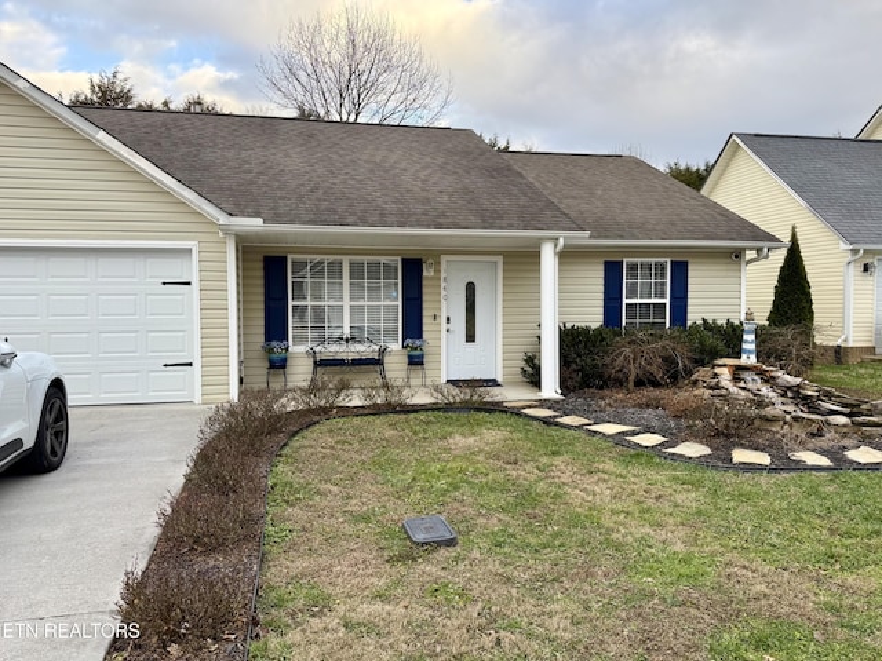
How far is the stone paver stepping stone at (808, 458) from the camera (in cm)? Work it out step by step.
Endpoints: (792, 452), (831, 466)
Physical span ~ 37.7 cm
Span in pixels = sqrt((831 - 792)**2 + (466 - 452)**2) = 41 px
Focal length ~ 620 px
Depth = focal length * physical span / span in pixels = 620 * 37.7 / 41 = 570.1 cm
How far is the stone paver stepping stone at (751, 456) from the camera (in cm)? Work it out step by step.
Endpoints: (731, 455), (770, 458)
Physical span ~ 36.3 cm
Span in pixels = sqrt((770 - 731)**2 + (458 - 455)**2) = 39 px
Depth = focal length * physical span / span in pixels = 620 * 36.3 / 39 = 577.1 cm
